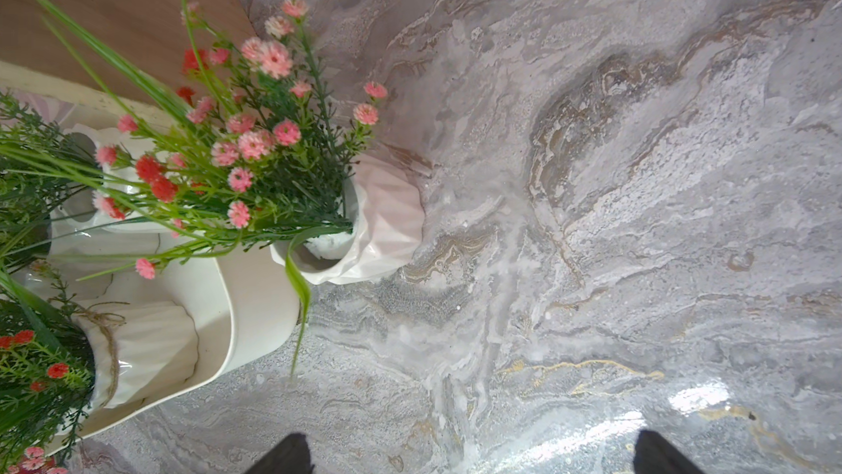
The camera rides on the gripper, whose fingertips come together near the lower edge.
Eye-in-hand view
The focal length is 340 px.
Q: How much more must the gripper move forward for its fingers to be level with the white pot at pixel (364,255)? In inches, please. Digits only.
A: 5
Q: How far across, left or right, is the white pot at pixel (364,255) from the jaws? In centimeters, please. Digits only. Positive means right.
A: -7
